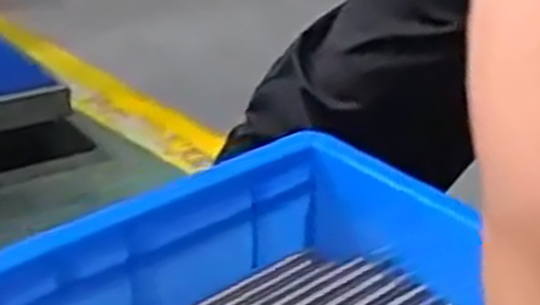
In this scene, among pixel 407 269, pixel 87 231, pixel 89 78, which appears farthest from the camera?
pixel 89 78

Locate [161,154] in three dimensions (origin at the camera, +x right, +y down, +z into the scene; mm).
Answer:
(-141, 2, 1262)

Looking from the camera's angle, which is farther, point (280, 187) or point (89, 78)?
point (89, 78)

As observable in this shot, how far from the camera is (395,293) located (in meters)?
0.466

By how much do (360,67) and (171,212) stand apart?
0.177 meters

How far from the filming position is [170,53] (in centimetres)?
162.2

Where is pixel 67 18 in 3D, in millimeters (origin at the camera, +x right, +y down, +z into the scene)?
(-340, -225, 1631)

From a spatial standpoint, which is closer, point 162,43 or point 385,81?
point 385,81

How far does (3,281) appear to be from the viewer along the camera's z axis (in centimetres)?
39.2

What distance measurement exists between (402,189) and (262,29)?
1.267 metres

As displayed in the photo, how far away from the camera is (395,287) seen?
1.536 ft

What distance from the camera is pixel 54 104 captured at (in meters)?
1.179

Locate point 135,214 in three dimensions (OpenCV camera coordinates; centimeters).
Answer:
(-6.0, 2.8, 43.4)

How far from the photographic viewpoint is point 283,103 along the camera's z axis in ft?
2.115

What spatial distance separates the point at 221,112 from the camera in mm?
1598

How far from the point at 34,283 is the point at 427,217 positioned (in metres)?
0.185

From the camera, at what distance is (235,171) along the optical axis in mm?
474

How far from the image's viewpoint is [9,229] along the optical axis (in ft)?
3.578

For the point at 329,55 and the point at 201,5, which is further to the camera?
the point at 201,5

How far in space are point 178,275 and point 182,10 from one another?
1296 mm

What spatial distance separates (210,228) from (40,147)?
778 mm

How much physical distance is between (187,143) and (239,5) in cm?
54.7

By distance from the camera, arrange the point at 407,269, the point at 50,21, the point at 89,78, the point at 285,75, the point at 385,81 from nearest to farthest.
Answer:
the point at 407,269 < the point at 385,81 < the point at 285,75 < the point at 89,78 < the point at 50,21
